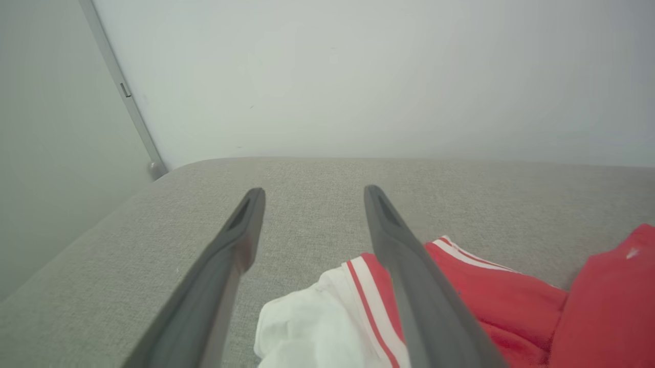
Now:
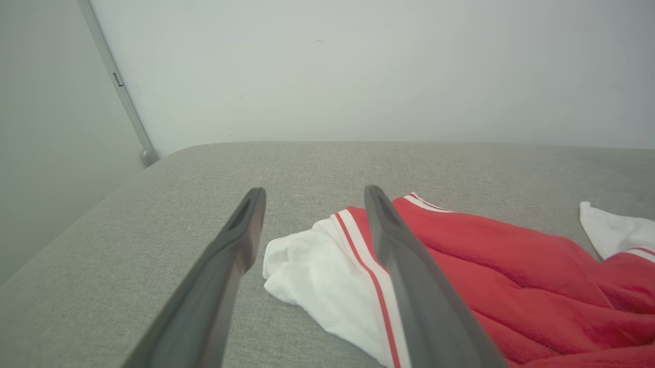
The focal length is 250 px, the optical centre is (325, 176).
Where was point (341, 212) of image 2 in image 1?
[354, 261]
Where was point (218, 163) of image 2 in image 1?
[219, 185]
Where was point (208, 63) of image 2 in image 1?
[216, 72]
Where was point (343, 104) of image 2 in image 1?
[359, 116]
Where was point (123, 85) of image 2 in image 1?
[130, 95]
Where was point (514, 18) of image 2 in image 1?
[554, 21]
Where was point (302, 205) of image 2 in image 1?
[309, 245]
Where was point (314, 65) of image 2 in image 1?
[327, 74]
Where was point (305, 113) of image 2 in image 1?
[317, 125]
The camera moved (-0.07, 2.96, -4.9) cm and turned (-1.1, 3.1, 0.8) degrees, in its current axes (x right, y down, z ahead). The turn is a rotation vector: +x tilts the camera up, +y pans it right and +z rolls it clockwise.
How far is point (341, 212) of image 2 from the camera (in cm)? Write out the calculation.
Match in image 1: (354, 261)
Lens distortion: small
Without the rotation = (354, 261) rotated by (1.1, -3.1, -0.8) degrees = (341, 255)
Parallax in y = 255 - 212 = 43 px
Pixels from centre = 255 - 176 = 79 px
Depth = (focal length * move down - pixels from centre * move ahead) / parallax = (250 * 2.96 - 79 * (-4.9)) / 43 = (740 - (-387.1)) / 43 = 1127.1 / 43 = 26.2 cm
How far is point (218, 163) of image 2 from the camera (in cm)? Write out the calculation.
Match in image 1: (219, 185)
Lens distortion: small
Without the rotation = (219, 185) rotated by (1.1, -3.1, -0.8) degrees = (203, 182)
Parallax in y = 182 - 163 = 19 px
Pixels from centre = 182 - 176 = 6 px
Depth = (focal length * move down - pixels from centre * move ahead) / parallax = (250 * 2.96 - 6 * (-4.9)) / 19 = (740 - (-29.4)) / 19 = 769.4 / 19 = 40.5 cm
